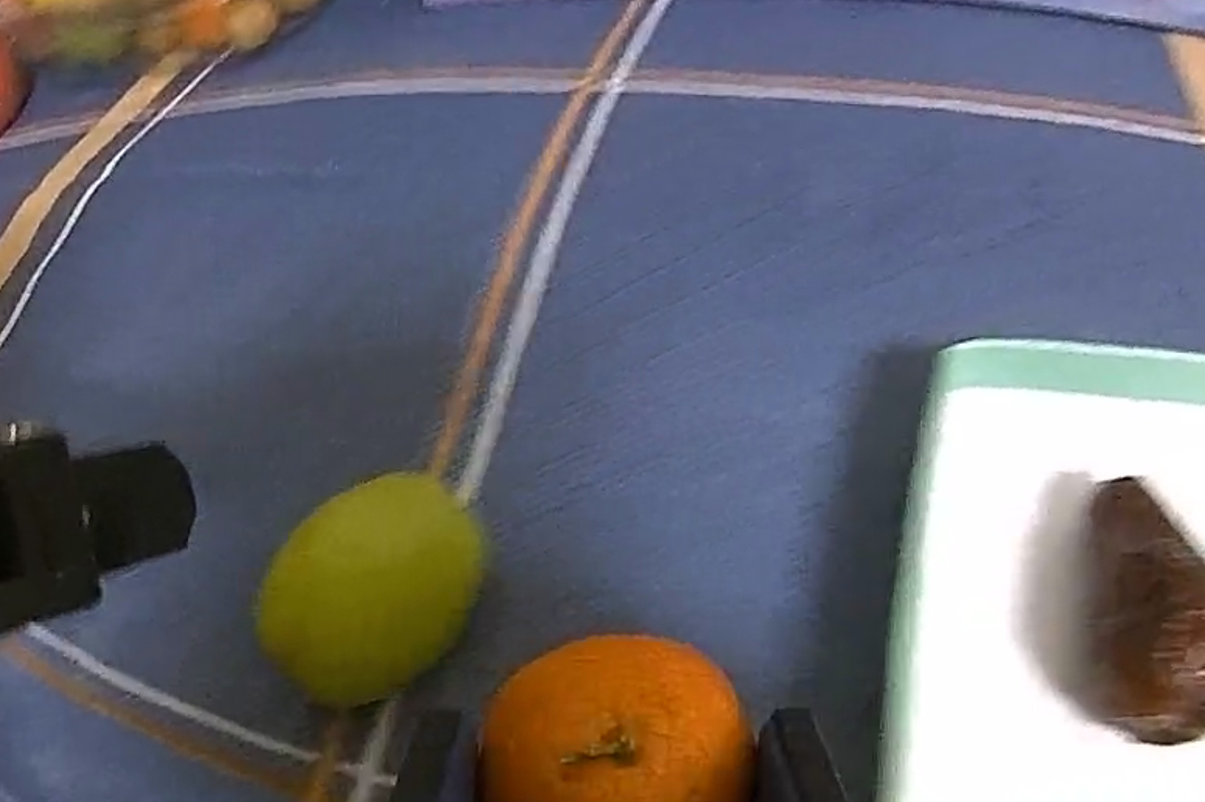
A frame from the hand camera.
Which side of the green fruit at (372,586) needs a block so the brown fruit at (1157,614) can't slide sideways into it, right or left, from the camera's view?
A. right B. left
A
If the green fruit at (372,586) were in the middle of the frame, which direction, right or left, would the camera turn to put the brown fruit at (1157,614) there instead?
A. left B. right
B
